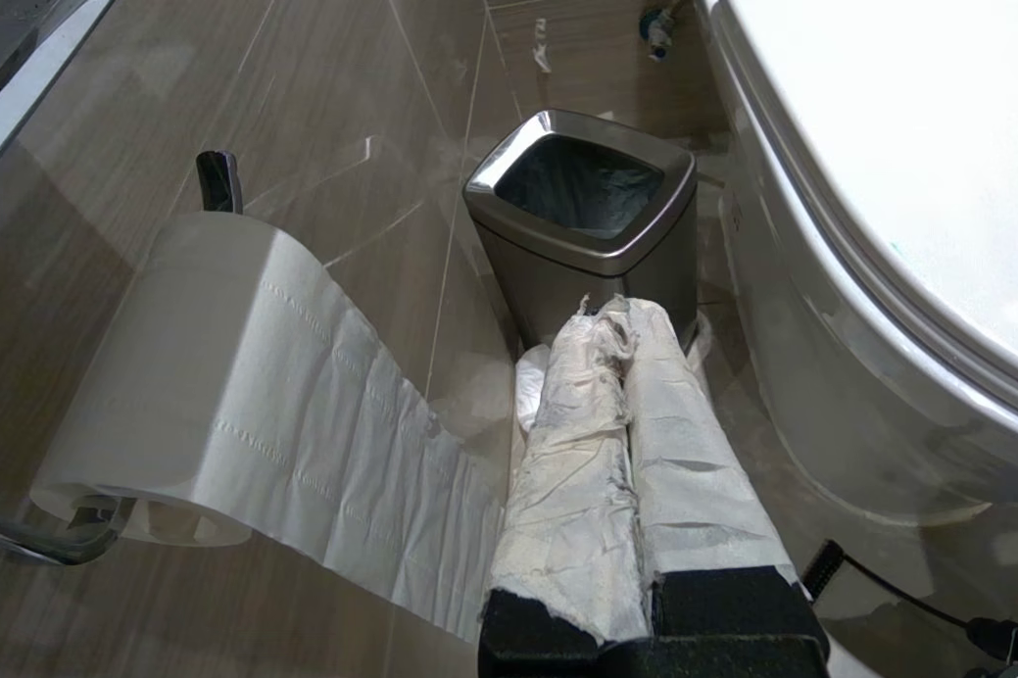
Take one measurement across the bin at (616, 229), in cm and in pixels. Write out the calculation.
True span ≈ 23.9 cm
Edge pixels: (476, 227), (695, 231)
Span in the image = √((695 - 476)² + (231 - 227)²) = 219 px
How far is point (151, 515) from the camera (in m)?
0.196
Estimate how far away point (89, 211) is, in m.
0.246
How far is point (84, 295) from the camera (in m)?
0.241
